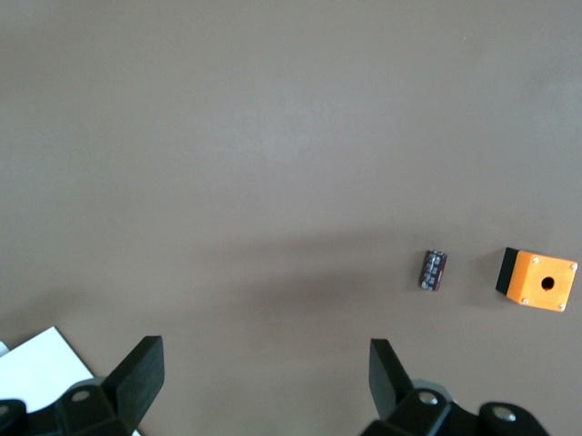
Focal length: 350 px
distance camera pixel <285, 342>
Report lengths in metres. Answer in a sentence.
As far as I can tell, pixel <285, 342> is 0.606 m from the camera.

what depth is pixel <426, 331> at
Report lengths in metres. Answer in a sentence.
From the viewpoint of this photo, pixel <426, 331> is 0.605 m away.

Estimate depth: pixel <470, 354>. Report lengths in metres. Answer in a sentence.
The distance from the camera to pixel <470, 354> is 0.611 m.

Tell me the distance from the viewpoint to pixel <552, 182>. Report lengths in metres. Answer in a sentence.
Pixel <552, 182> is at a depth of 0.568 m.

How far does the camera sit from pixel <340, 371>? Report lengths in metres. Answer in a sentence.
Pixel <340, 371> is at a depth of 0.614 m.

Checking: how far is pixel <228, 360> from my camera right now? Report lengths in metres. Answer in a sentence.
The camera's distance to pixel <228, 360> comes out to 0.610 m.

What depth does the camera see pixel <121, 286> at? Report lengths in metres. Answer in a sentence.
Measured from the camera, pixel <121, 286> is 0.591 m away.

